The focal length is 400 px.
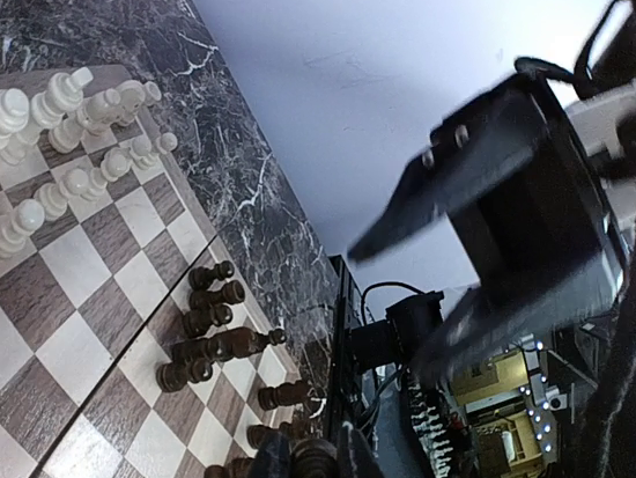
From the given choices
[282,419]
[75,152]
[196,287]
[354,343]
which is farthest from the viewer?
[354,343]

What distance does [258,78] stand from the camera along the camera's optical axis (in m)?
0.593

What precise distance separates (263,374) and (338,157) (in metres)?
0.446

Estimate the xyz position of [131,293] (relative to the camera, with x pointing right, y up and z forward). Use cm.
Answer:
(-9.2, -2.7, 18.1)

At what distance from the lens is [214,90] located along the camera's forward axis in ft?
1.465

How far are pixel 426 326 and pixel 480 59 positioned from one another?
16.51 inches

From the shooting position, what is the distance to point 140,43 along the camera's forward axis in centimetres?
31.4

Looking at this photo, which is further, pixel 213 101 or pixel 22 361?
pixel 213 101

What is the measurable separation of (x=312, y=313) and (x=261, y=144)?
24.2 centimetres

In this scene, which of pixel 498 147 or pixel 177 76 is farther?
pixel 177 76

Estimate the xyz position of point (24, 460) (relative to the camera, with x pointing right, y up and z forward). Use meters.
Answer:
(-0.099, -0.076, 0.094)

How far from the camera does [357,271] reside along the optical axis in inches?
29.58

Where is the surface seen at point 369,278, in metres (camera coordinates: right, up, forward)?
(0.099, -0.075, 0.755)

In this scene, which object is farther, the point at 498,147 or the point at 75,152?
the point at 75,152

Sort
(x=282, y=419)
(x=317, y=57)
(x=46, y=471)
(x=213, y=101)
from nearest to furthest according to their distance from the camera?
(x=46, y=471)
(x=282, y=419)
(x=213, y=101)
(x=317, y=57)

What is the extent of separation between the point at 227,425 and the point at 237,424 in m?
0.012

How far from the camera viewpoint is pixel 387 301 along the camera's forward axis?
76.8cm

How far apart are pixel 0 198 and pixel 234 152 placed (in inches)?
12.94

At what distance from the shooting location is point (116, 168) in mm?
166

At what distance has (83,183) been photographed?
0.461 feet

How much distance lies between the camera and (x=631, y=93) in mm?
132

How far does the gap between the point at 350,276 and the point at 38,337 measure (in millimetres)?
645

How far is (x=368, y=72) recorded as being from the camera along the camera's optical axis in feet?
1.909
